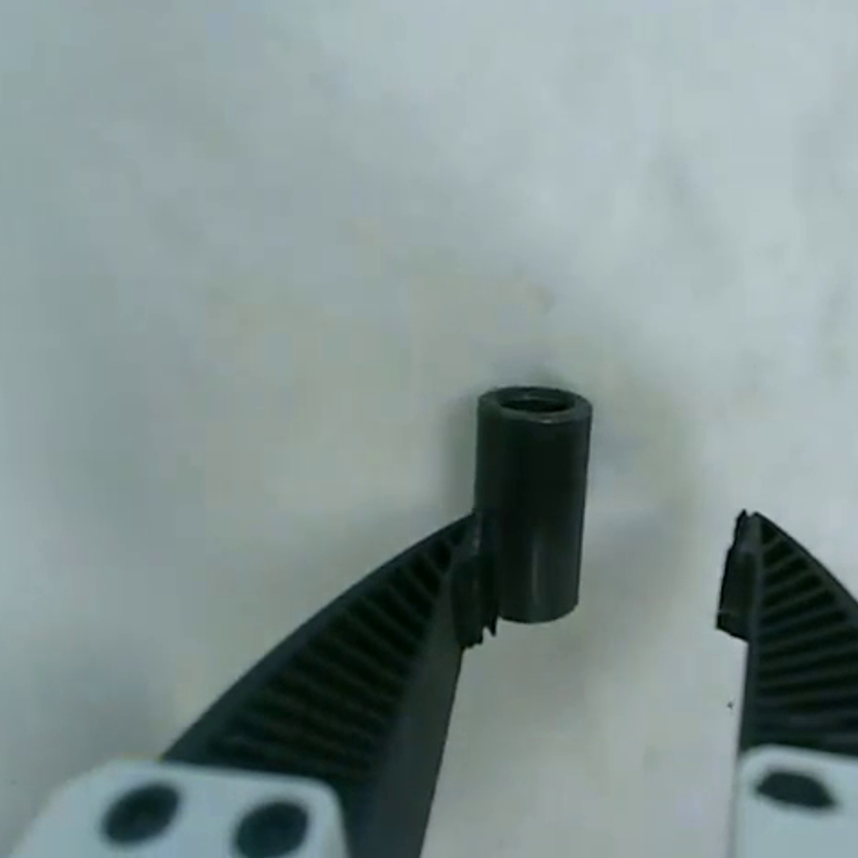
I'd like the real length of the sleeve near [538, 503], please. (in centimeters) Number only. 3.9
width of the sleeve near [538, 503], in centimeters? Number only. 1.8
